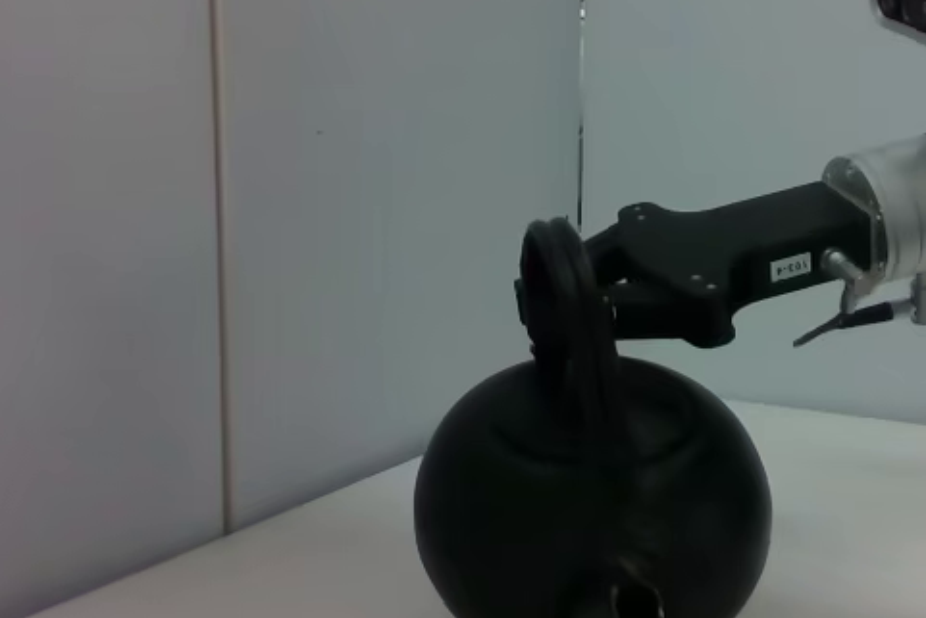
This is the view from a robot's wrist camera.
(1) What's the real length of the handle located at [586, 378], longest dimension?
Solution: It's 8.1 centimeters long.
(2) Along the viewing direction, how far away is the teapot located at [590, 513]?
Solution: Close to 37.5 centimeters.
(3) Please give distance of the handle located at [586, 378] from the teapot located at [590, 513].
Solution: roughly 4.3 centimeters
